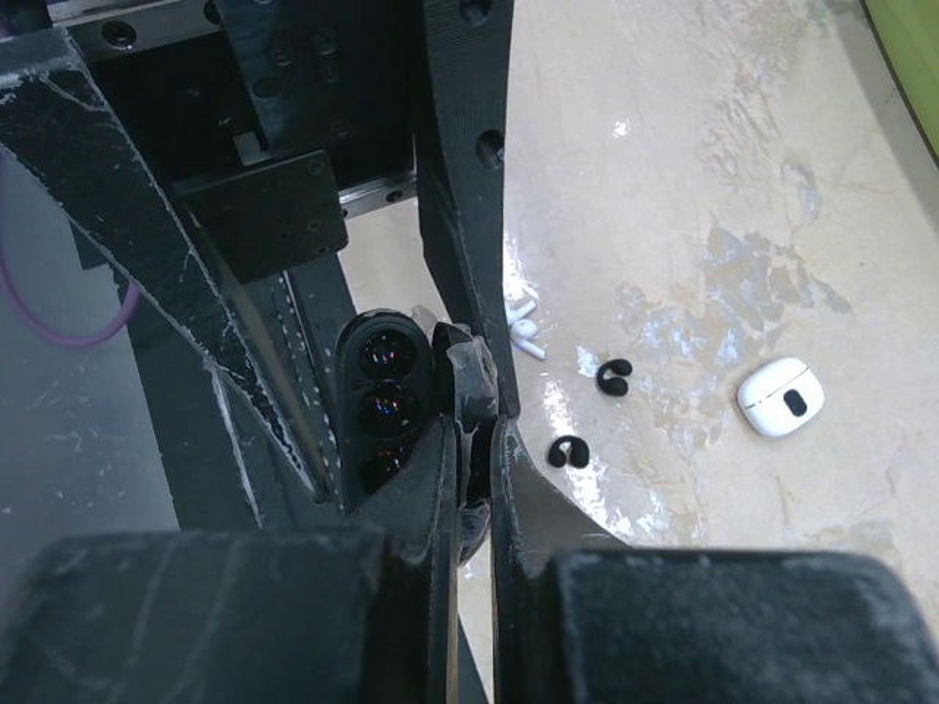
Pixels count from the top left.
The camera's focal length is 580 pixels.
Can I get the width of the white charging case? About 53 mm
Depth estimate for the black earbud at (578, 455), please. About 384 mm
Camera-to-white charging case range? About 379 mm
